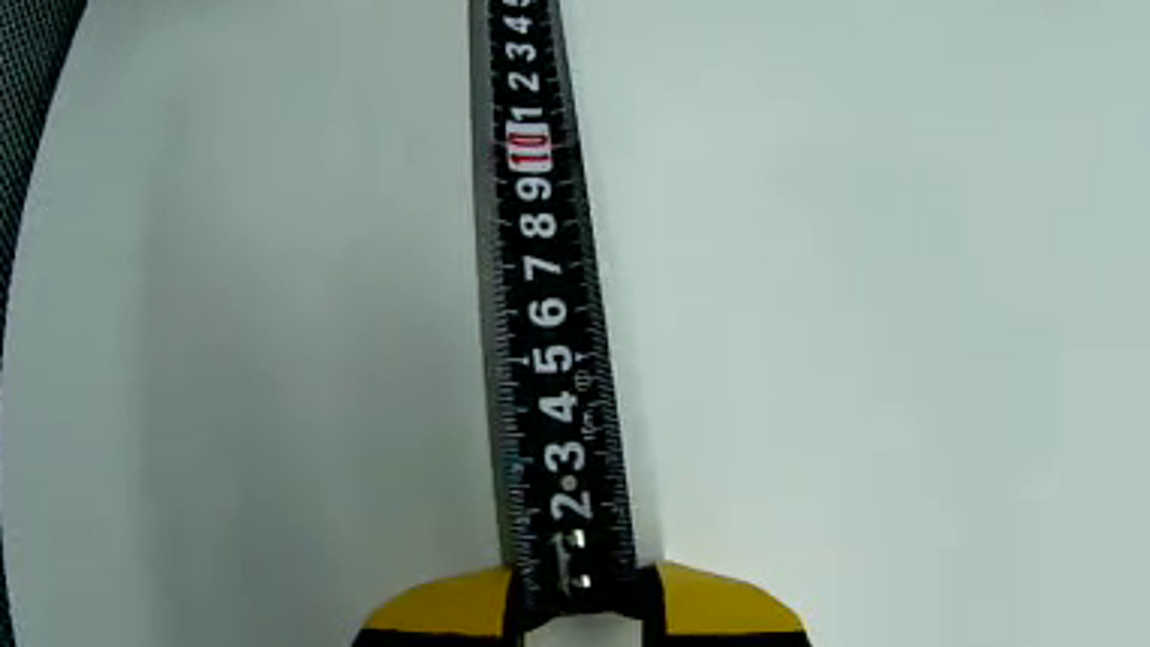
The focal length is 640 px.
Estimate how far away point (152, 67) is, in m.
0.17
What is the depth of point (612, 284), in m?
0.15
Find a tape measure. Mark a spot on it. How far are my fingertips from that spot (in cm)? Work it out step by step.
Where the fingertips would meet: pixel (602, 543), depth ≈ 12.5 cm
Tape measure: pixel (549, 353), depth ≈ 12.0 cm
Ahead = object depth − fingertip depth = 12.0 − 12.5 = -0.5 cm
Right of the fingertips ≈ -1.1 cm
Down from the fingertips ≈ -4.3 cm
Distance = √(ahead² + right² + down²) = √((-0.5)² + (-1.1)² + (-4.3)²) = 4.5 cm
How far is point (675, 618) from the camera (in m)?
0.08
